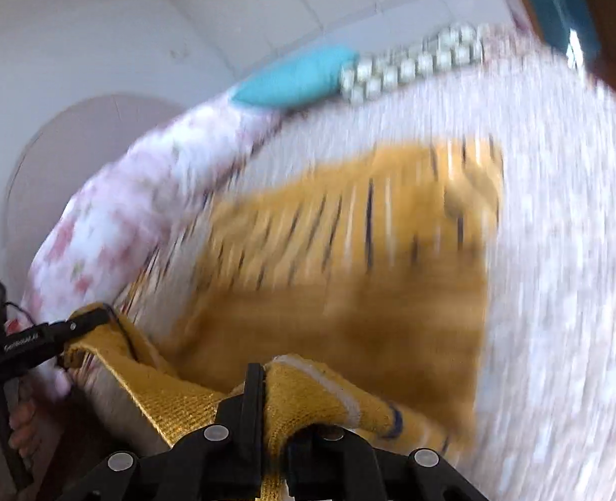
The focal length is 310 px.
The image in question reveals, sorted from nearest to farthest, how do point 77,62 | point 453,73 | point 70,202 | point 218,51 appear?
point 453,73
point 70,202
point 77,62
point 218,51

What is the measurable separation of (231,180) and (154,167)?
0.219m

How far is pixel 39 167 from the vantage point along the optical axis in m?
1.080

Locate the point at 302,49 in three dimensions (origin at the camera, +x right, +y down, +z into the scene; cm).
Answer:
(1.7, -149.7, 195.0)

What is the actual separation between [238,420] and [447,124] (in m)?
0.457

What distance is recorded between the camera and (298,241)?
360 mm

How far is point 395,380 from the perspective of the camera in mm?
182

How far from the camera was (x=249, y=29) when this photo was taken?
1.889m

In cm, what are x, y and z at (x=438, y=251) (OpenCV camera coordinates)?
(10.9, -0.2, 24.2)

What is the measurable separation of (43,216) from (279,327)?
4.923 ft

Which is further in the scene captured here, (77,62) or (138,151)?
(77,62)

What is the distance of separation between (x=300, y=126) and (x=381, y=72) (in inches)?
11.19

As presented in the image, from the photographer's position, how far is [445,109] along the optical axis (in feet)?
1.439

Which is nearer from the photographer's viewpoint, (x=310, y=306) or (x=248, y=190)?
(x=310, y=306)

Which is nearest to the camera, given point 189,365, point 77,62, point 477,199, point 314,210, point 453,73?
point 477,199

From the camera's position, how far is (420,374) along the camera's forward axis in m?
0.175

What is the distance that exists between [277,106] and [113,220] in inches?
23.32

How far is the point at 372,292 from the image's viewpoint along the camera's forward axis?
0.810 ft

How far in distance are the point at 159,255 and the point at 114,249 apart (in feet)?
0.397

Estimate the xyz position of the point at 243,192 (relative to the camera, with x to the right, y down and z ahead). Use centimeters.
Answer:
(-14.0, -13.1, 67.2)

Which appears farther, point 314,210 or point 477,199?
point 314,210

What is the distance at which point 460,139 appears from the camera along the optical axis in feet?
1.126

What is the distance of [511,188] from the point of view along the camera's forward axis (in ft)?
0.793
